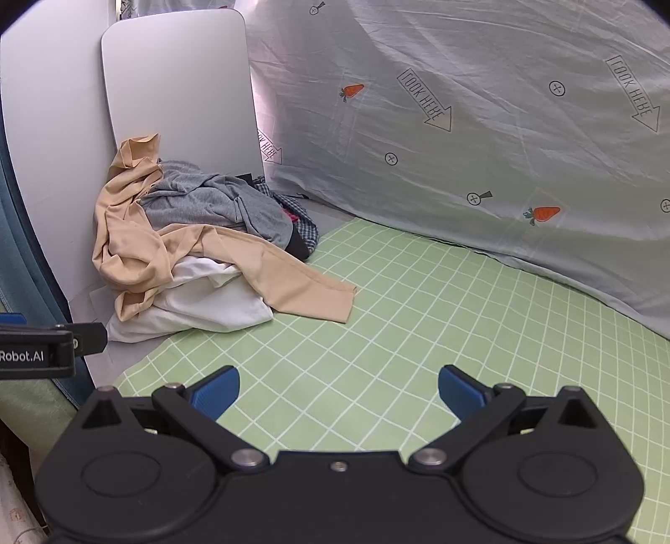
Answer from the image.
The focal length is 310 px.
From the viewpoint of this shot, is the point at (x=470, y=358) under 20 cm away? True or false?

false

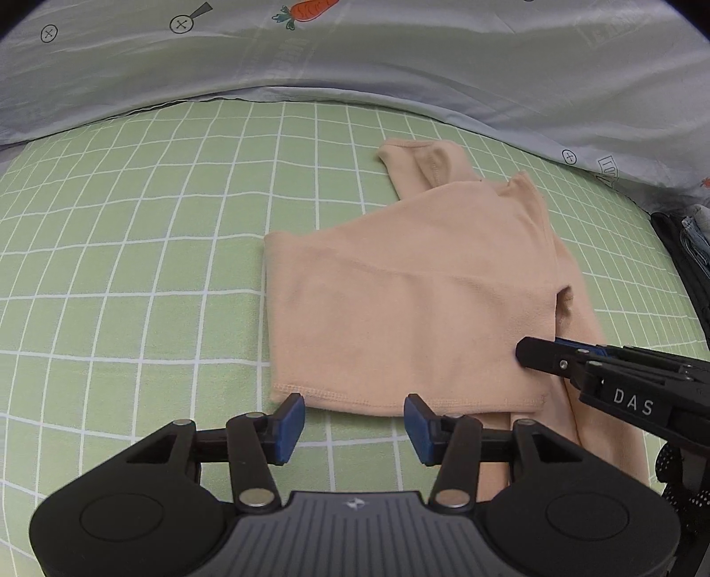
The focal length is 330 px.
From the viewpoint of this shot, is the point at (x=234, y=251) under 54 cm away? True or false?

true

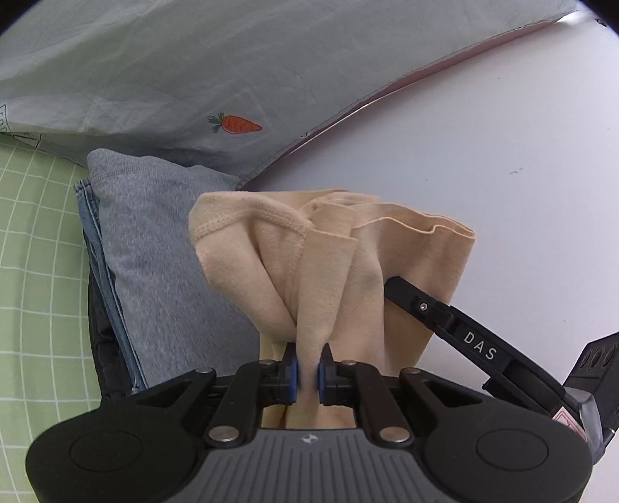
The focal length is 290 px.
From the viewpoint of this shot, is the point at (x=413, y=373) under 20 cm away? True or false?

true

